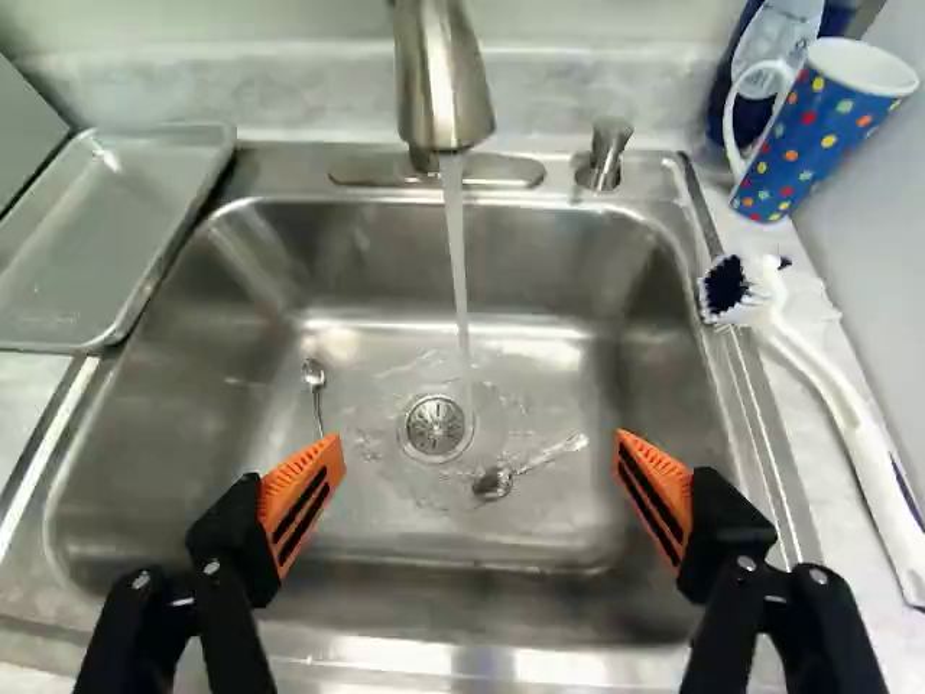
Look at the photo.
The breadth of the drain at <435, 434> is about ten centimetres.
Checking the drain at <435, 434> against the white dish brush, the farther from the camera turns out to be the drain.
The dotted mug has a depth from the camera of twenty-five centimetres.
